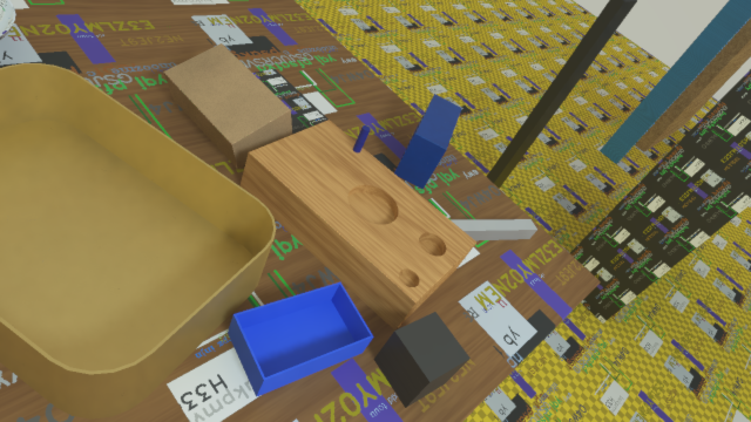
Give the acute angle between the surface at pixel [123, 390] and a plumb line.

~0 deg

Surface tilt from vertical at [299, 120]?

~90 deg

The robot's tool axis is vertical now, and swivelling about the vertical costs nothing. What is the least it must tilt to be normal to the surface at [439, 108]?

~0 deg

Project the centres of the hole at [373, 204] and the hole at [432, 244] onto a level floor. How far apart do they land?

~7 cm

